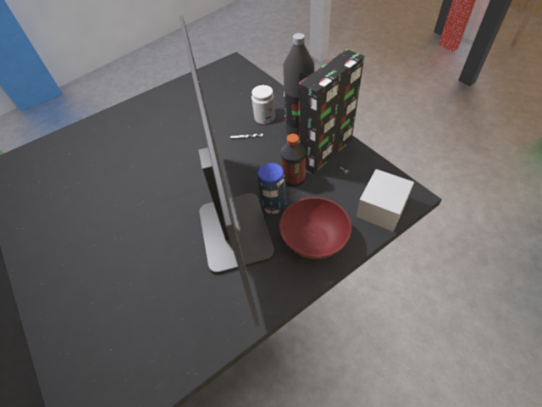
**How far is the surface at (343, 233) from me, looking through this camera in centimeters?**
87.4cm

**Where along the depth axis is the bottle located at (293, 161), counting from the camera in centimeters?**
92.9cm

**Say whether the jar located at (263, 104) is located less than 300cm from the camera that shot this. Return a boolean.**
true

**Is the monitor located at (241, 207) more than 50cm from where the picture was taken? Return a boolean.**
true

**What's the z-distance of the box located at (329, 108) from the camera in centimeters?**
89.7cm

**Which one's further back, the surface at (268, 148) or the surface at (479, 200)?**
the surface at (479, 200)

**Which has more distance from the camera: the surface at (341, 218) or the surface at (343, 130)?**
the surface at (343, 130)

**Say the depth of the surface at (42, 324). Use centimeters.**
81.1cm

